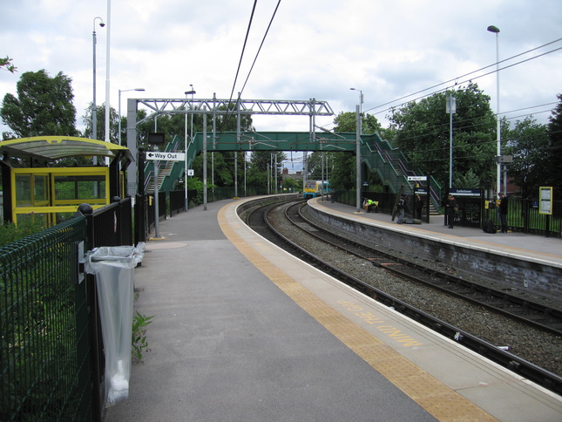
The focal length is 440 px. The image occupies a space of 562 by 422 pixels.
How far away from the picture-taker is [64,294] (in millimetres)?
2762

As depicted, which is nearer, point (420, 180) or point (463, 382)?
point (463, 382)

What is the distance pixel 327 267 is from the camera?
13.1 metres

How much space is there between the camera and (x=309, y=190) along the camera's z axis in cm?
6725

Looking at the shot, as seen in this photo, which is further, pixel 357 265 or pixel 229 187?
pixel 229 187

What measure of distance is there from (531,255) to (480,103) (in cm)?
2582

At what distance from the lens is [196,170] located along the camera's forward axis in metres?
54.8

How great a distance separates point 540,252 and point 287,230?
558 inches

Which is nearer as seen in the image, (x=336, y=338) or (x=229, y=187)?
(x=336, y=338)

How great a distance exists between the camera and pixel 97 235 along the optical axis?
3.83m

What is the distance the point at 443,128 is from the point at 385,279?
25754 mm

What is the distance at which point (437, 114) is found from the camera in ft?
113

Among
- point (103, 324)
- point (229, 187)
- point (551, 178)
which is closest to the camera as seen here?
point (103, 324)

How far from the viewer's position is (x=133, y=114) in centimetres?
2139

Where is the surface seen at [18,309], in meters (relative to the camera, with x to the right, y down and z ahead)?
(-1.19, 0.45, 2.00)

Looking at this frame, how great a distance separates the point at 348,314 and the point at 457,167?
104ft

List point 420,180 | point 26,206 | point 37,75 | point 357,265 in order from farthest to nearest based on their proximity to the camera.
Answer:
point 37,75 → point 420,180 → point 357,265 → point 26,206

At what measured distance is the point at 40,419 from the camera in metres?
2.14

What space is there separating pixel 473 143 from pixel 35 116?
136ft

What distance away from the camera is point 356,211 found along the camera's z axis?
100 ft

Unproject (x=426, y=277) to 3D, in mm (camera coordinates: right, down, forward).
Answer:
(3997, 1831, 12070)

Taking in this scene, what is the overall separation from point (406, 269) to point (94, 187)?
903 centimetres

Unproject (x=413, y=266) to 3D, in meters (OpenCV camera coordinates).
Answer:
(4.07, 1.70, 13.51)
